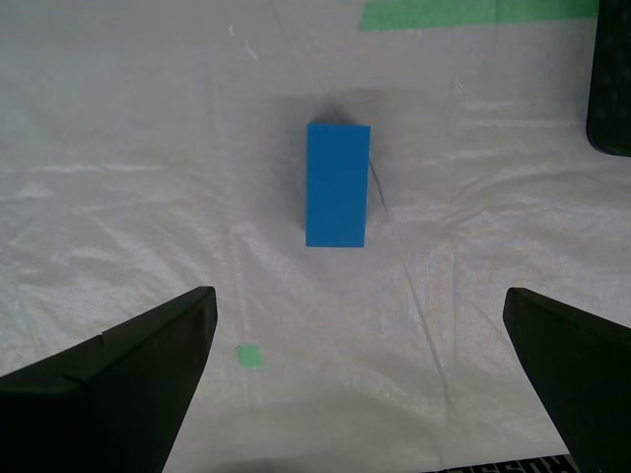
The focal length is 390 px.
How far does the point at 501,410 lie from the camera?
35.1cm

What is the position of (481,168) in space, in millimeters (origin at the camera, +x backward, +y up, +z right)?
(-291, 54, 120)

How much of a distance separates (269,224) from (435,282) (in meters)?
0.141

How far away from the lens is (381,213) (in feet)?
0.974

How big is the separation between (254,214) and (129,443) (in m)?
0.231

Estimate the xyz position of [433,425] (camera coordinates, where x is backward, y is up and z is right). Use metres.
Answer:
(-0.351, -0.169, 0.101)

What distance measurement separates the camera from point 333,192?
251 millimetres

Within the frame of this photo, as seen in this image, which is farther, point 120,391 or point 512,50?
point 512,50

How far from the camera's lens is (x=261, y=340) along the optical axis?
0.319m

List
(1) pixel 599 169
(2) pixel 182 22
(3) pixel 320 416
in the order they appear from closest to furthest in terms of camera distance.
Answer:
(2) pixel 182 22 → (1) pixel 599 169 → (3) pixel 320 416

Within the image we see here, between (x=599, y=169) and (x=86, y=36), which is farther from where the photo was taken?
(x=599, y=169)

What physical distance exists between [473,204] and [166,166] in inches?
9.10

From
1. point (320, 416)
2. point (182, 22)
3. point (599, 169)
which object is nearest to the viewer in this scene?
point (182, 22)

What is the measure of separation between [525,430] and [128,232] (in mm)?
387

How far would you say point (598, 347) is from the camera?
0.242ft

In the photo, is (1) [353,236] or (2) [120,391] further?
(1) [353,236]

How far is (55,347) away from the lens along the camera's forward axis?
0.310m

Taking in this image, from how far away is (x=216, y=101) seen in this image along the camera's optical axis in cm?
26.8

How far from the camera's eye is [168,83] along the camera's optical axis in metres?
0.262

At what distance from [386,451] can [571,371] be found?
0.321 metres

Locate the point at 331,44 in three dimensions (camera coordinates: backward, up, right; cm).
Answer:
(-26.1, 13.2, 0.6)

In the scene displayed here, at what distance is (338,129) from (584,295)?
25.5 cm

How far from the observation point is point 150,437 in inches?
2.93
